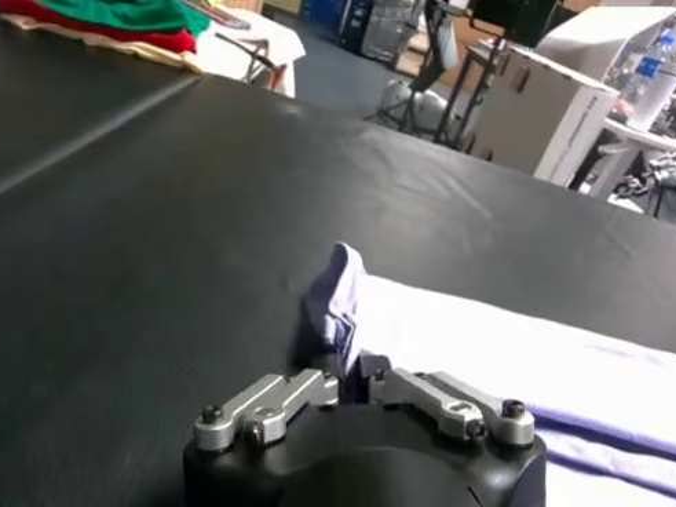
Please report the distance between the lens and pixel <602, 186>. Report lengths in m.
I'd estimate 1.535 m.

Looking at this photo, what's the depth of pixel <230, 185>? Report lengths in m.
0.355 m.

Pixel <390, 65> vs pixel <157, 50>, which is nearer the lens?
Pixel <157, 50> is nearer the lens.

